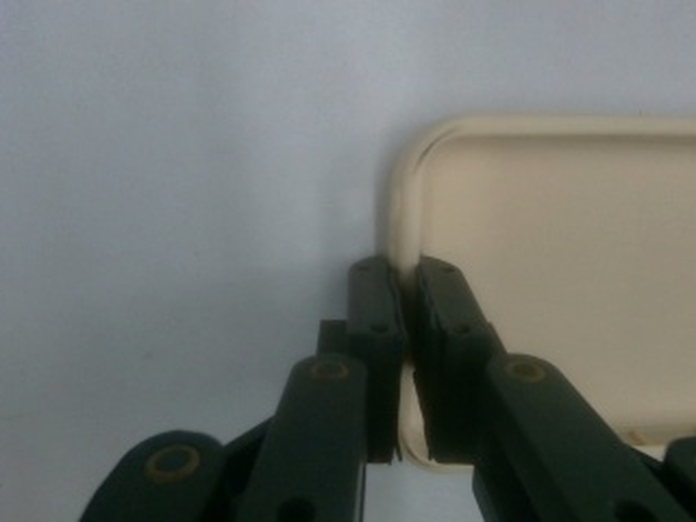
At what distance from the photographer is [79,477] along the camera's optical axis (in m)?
0.113

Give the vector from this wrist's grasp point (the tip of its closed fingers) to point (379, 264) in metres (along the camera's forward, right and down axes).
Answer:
(-0.022, -0.005, -0.006)

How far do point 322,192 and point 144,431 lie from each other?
0.231 ft

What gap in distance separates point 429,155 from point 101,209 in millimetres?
69

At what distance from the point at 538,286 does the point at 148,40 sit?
0.301 ft

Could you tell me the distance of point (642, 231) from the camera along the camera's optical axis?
9.5 centimetres

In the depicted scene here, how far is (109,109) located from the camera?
0.095 m

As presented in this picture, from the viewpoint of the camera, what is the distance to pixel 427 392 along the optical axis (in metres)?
0.076

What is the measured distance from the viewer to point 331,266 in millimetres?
108

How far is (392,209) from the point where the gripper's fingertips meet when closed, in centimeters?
2.6

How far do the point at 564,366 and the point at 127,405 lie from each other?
0.099 metres

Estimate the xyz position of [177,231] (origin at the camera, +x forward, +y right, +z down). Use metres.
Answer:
(0.102, -0.037, -0.006)

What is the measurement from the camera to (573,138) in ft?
0.293

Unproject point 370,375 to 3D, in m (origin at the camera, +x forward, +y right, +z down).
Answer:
(0.071, 0.003, 0.017)

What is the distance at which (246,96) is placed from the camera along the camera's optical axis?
0.098 meters

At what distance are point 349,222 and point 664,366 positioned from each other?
7.9 centimetres

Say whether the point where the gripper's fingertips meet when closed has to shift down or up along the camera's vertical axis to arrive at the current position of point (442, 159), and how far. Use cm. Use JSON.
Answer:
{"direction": "up", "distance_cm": 2.5}

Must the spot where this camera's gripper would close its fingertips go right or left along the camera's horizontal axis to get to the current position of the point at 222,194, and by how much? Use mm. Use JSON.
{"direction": "left", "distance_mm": 38}

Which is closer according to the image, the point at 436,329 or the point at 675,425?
the point at 436,329

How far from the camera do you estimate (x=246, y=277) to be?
107 millimetres

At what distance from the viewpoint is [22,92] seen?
0.306ft

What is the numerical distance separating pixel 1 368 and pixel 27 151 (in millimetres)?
48

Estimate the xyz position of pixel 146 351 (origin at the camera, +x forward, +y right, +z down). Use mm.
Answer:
(108, -45, 20)

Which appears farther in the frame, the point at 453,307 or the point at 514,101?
the point at 514,101
